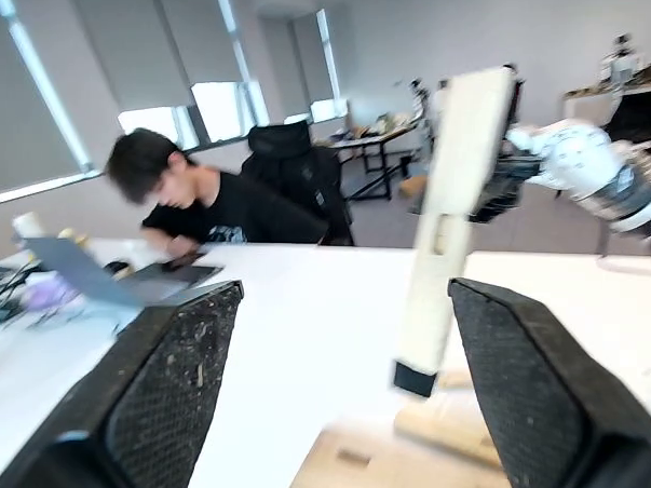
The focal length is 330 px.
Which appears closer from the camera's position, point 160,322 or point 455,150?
point 160,322

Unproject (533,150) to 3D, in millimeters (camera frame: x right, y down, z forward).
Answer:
(190, -84, 299)

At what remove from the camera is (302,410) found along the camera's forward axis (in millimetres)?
435

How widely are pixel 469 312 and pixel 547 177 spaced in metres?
0.296

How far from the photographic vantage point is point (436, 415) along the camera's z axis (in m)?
0.377

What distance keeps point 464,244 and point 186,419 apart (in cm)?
22.7

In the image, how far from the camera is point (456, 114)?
243 mm

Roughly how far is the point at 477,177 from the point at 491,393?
0.197 metres

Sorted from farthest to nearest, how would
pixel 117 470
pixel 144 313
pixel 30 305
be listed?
pixel 30 305, pixel 144 313, pixel 117 470

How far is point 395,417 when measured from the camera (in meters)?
0.381

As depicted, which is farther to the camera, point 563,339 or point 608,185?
point 608,185

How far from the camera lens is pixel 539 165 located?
0.970 feet

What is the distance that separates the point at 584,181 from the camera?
30.1cm

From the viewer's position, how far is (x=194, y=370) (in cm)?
7.1

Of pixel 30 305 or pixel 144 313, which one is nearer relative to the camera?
pixel 144 313

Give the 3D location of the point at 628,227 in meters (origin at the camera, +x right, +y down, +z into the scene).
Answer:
(0.291, -0.016, 0.307)

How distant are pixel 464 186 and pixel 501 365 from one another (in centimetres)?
19.6

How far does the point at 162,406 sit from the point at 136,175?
97.5cm

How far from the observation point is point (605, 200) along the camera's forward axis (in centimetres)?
30.4

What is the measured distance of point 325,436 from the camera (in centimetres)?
38.8

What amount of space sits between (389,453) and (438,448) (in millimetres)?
53

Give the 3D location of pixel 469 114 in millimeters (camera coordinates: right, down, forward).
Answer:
(103, -92, 238)

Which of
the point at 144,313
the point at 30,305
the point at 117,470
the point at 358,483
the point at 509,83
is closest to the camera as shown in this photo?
the point at 117,470
